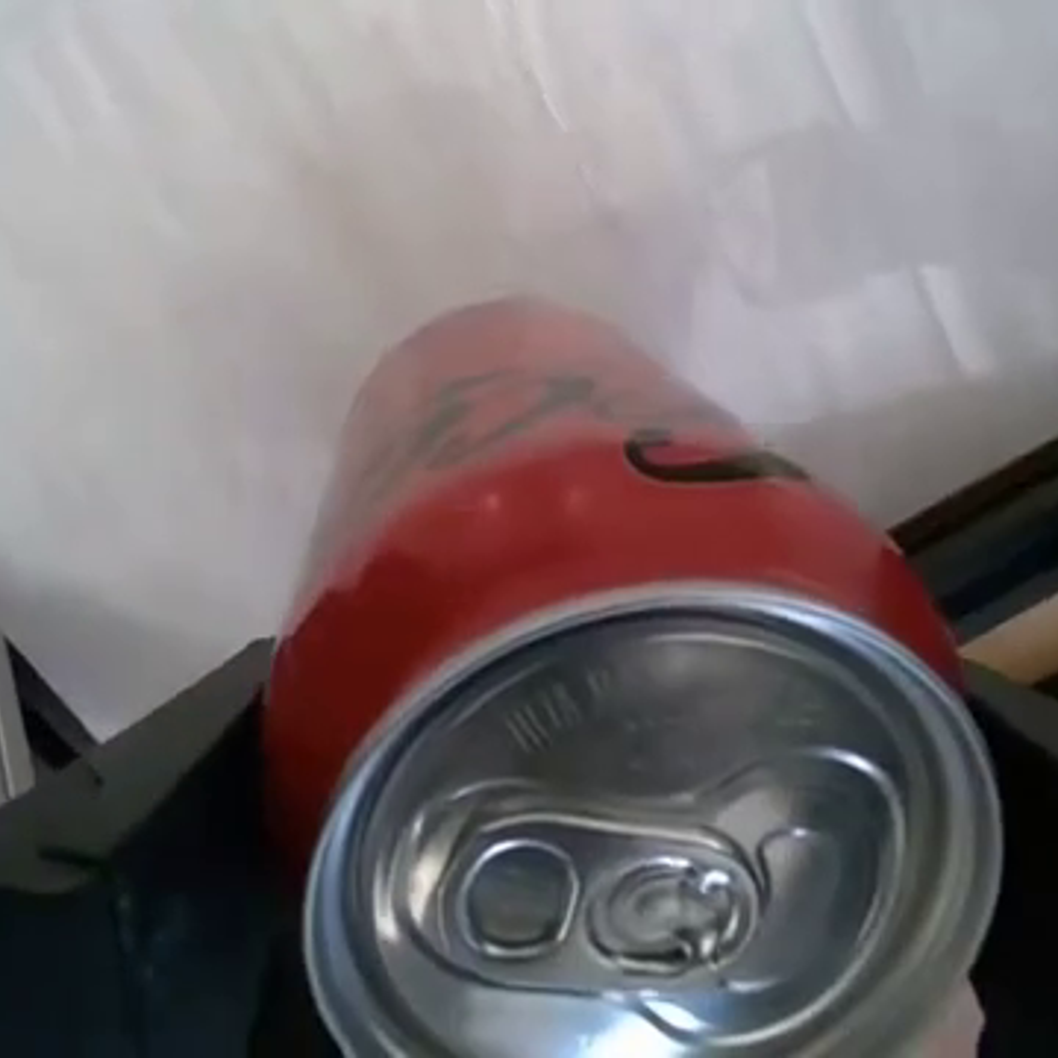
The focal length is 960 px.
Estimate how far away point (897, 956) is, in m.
0.08
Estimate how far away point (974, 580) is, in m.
0.19
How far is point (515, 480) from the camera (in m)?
0.07
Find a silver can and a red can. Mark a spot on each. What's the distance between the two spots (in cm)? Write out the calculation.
Silver can: pixel (656, 862), depth ~ 7.5 cm
Red can: pixel (551, 483), depth ~ 7.4 cm
Offset in the image plane ~ 3.1 cm
Depth offset = 7.5 - 7.4 = 0.1 cm
Distance = sqrt(offset in the image plane**2 + depth offset**2) = sqrt(3.1**2 + 0.1**2) = 3.1 cm
